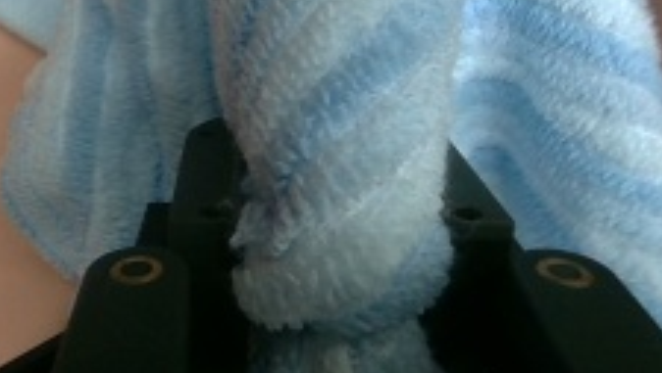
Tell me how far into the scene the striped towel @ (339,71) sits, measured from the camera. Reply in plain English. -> Seen from the camera, the striped towel @ (339,71) lies at a depth of 7.9 cm.
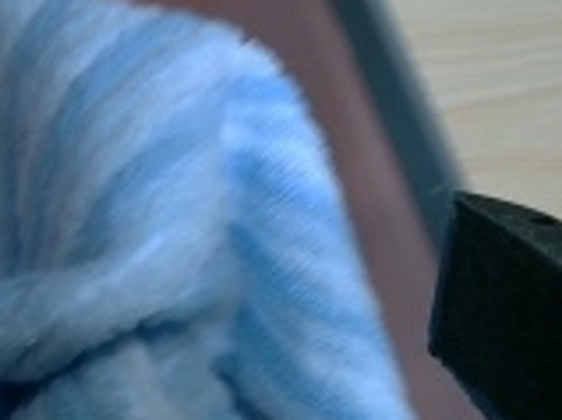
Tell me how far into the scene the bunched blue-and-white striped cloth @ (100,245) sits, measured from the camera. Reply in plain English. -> Seen from the camera, the bunched blue-and-white striped cloth @ (100,245) lies at a depth of 12.3 cm.
